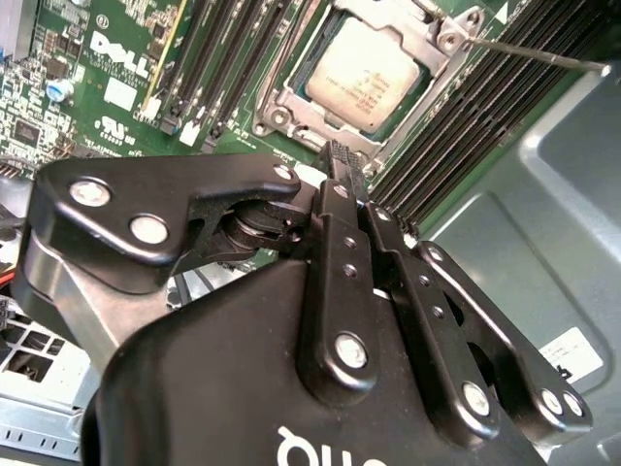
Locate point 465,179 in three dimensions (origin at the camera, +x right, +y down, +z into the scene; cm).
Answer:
(9.0, -3.0, 21.9)

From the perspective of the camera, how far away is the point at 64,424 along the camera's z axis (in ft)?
0.722

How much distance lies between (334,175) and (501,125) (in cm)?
11.2

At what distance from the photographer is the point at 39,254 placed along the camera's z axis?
0.072 metres

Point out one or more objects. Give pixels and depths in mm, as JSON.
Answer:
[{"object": "cpu", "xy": [364, 78], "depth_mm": 178}]

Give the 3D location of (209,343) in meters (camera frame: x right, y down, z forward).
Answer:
(-0.016, 0.019, 0.064)

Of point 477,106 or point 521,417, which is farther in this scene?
point 477,106

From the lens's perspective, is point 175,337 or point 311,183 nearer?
point 175,337

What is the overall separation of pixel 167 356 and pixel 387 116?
0.538 feet

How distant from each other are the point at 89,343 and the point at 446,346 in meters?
0.071

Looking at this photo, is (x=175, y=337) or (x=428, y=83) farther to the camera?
(x=428, y=83)

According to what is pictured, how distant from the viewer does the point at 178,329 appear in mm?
63

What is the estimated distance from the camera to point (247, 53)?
0.177m

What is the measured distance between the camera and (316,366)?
0.211ft

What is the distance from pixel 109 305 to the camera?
0.230 feet

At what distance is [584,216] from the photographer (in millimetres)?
159

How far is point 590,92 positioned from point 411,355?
0.181m

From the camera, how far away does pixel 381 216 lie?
0.133 meters
